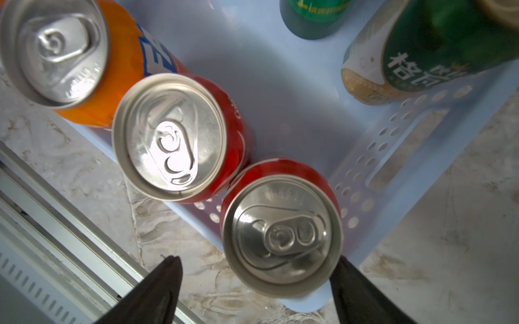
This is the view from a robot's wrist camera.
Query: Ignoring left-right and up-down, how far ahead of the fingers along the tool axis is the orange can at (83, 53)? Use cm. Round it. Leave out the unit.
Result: 3
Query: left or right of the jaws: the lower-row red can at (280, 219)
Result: right
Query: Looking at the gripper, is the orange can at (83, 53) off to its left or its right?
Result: left
